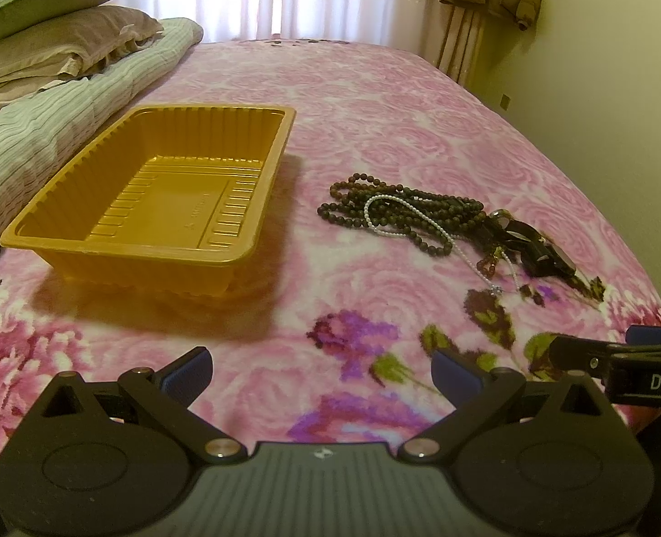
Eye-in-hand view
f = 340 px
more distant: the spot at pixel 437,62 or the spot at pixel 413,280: The spot at pixel 437,62.
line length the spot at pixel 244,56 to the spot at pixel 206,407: 1058mm.
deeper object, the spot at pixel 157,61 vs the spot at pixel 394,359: The spot at pixel 157,61.
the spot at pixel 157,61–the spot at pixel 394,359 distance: 809mm.
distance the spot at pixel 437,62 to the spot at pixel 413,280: 2045mm.
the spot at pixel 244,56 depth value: 896mm.
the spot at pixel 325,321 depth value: 235mm.
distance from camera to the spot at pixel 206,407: 177mm.
